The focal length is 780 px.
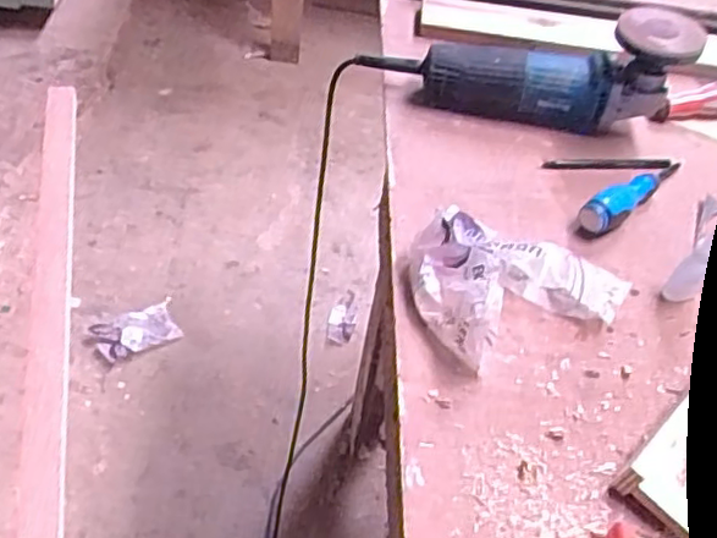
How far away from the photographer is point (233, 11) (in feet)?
8.298

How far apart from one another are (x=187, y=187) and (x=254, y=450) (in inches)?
30.03

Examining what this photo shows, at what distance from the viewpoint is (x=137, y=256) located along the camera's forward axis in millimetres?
1849

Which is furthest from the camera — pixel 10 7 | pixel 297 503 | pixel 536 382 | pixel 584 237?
pixel 10 7

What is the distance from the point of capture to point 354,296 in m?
1.752

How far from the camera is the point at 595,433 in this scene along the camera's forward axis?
1.889 ft

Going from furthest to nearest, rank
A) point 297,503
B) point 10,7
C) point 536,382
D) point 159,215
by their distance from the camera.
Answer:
1. point 10,7
2. point 159,215
3. point 297,503
4. point 536,382

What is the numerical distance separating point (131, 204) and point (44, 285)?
1386mm

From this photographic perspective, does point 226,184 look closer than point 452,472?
No

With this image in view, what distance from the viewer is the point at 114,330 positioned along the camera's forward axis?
165.4 cm

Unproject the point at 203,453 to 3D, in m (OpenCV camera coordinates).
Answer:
(-0.296, 0.350, 1.496)

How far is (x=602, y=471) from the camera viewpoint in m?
0.555

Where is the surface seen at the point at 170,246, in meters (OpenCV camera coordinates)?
(-0.446, -0.054, 1.861)

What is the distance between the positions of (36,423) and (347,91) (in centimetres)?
183.5

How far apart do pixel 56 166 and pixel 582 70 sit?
50.7 centimetres

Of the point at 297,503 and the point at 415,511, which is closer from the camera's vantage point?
the point at 415,511

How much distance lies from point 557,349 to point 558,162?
235 millimetres

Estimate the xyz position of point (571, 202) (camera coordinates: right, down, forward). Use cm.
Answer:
(20.3, -6.4, 75.0)

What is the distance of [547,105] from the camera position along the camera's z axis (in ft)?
2.567

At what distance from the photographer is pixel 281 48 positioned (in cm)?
244.5

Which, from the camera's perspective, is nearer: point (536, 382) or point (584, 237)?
point (536, 382)

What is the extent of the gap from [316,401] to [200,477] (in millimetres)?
274

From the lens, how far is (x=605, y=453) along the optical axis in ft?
1.855
